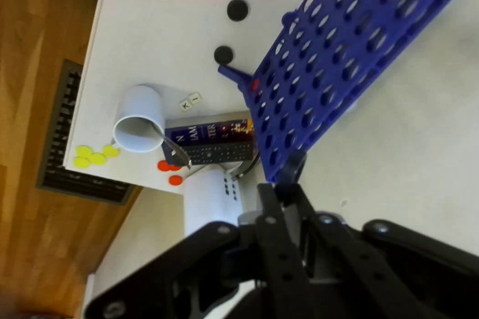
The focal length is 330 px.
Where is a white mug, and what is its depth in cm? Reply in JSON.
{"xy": [139, 111], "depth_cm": 51.1}
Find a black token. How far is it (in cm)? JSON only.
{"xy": [236, 17], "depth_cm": 50.8}
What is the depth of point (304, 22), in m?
0.433
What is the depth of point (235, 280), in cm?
12.3
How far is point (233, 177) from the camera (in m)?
0.735
